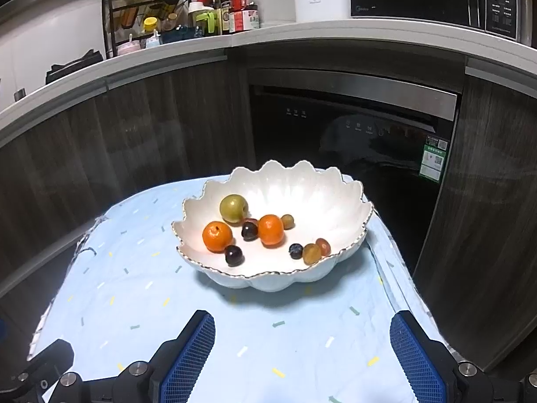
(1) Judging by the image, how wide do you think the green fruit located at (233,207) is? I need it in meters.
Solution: 0.046 m
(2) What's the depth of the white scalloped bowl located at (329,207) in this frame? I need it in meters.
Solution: 0.443 m
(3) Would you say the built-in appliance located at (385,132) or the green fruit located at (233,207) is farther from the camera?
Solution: the built-in appliance
